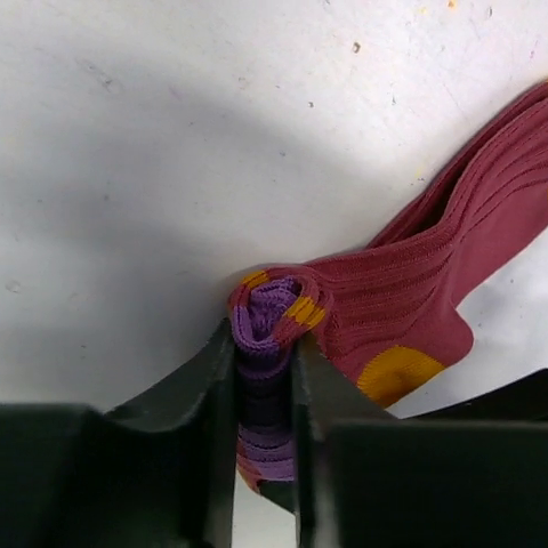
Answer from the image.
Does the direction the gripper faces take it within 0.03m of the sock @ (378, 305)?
no
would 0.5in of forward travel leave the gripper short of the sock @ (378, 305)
yes
